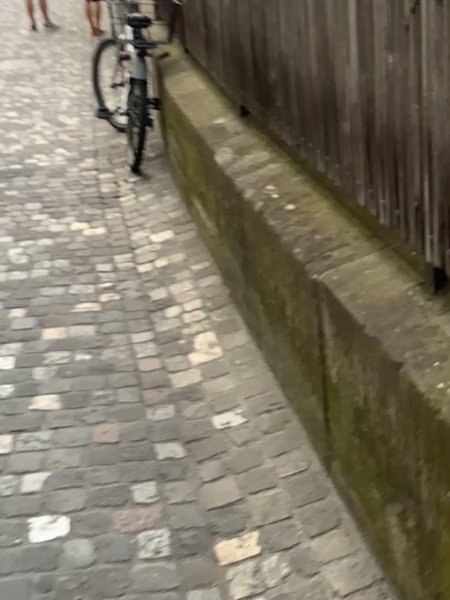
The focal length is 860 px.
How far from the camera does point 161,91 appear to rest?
4489 mm

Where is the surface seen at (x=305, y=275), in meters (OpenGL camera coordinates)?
(0.19, 0.06, -2.10)

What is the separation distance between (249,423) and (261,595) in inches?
25.5

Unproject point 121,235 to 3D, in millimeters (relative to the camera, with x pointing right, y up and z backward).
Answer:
(-492, 307, -4070)

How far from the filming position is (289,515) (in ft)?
7.04

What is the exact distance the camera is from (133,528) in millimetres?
2179

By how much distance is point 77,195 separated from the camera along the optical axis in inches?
184

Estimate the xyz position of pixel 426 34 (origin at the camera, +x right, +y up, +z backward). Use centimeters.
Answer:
(35, 47, -152)

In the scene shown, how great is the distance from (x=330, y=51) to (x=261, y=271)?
67 cm

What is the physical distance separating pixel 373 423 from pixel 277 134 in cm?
134

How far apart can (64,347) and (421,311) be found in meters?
1.65

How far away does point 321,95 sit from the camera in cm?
219

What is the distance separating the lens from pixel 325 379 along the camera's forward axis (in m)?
2.07

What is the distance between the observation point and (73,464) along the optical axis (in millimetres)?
2433

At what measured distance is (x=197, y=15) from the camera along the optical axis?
415 cm

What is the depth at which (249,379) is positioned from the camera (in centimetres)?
273
